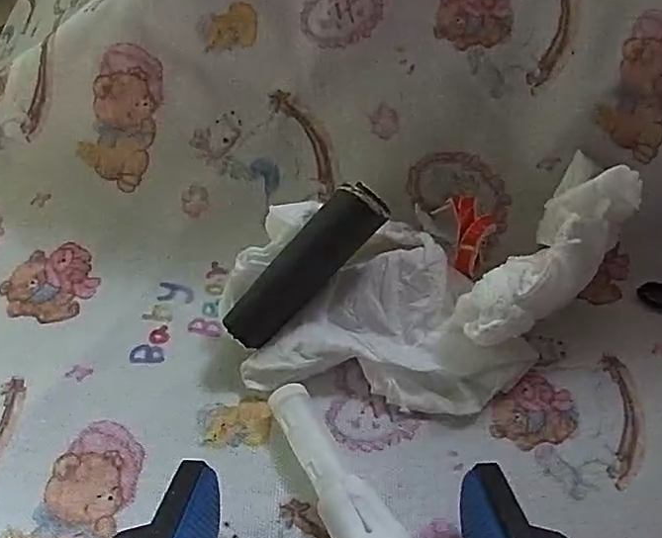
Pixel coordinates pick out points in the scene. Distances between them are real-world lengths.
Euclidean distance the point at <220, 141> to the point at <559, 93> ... 0.108 meters
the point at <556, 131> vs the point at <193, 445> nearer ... the point at <193, 445>
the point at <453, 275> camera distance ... 0.166 meters
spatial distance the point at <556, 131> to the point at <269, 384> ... 0.116 meters
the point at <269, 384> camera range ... 0.152 meters
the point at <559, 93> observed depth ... 0.175 meters
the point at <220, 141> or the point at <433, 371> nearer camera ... the point at <433, 371>
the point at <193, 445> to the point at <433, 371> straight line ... 0.062 meters
